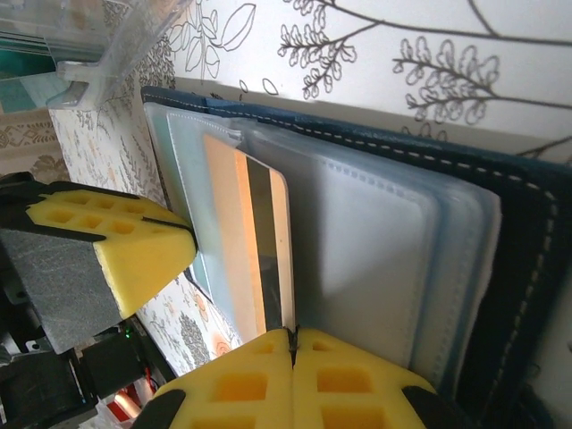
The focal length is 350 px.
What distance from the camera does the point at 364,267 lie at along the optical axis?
7.0cm

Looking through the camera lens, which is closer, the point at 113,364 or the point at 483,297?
the point at 483,297

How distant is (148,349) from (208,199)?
35.3 centimetres

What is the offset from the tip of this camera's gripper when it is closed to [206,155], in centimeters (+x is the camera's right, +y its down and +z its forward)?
(-2.7, -5.4, 1.6)

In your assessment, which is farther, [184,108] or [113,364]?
[113,364]

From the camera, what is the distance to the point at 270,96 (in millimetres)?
95

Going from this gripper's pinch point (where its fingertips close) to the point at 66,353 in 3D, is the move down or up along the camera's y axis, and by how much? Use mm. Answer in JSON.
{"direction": "down", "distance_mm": 112}

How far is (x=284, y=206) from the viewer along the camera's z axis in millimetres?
76

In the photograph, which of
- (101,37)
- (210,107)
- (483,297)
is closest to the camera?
(483,297)

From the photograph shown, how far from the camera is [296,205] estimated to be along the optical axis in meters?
0.082

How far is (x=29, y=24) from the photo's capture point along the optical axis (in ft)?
0.549

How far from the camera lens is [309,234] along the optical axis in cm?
8.1

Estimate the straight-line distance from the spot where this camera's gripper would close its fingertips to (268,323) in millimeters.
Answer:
13

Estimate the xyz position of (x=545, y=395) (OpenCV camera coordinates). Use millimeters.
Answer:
(45, 32, 61)

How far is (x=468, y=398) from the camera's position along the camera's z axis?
67mm

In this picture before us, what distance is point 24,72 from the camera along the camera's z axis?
0.575 ft

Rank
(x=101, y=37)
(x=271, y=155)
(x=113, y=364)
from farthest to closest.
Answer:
1. (x=113, y=364)
2. (x=101, y=37)
3. (x=271, y=155)

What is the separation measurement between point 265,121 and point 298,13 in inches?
1.09

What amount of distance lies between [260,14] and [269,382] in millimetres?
86

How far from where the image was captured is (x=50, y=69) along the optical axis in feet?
0.597

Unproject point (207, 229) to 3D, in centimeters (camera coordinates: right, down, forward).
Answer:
(-3.0, 0.6, 13.2)

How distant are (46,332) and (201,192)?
0.087m

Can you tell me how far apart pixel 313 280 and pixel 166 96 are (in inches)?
4.17

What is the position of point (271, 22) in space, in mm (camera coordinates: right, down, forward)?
(-4, -48, 86)

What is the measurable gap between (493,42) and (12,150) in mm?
692

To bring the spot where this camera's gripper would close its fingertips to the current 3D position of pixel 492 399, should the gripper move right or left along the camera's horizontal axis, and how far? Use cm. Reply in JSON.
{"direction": "right", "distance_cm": 3.7}
